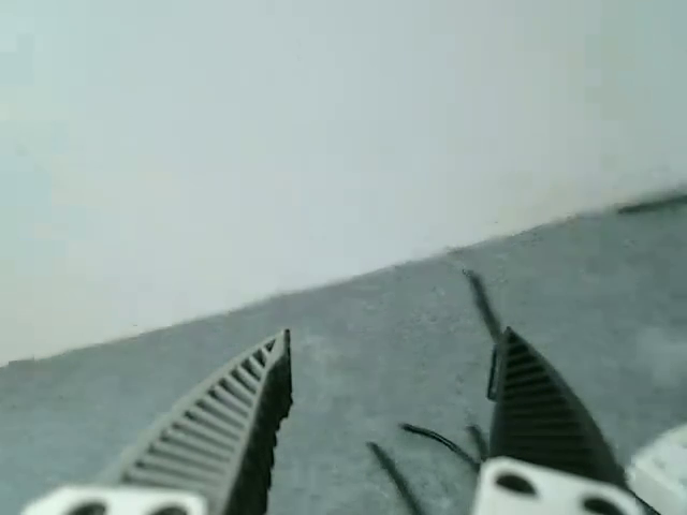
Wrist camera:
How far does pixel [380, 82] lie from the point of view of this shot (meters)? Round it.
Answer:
Pixel [380, 82] sits about 0.43 m away.
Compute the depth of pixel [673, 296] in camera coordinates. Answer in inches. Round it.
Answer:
Roughly 14 in from the viewpoint.
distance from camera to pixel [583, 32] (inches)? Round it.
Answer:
About 17 in from the camera.
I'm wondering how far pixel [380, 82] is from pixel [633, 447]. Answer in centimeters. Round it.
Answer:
My estimate is 34 cm.
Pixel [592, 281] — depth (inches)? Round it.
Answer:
It's about 16 in away.
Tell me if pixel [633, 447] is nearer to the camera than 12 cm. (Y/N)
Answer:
N
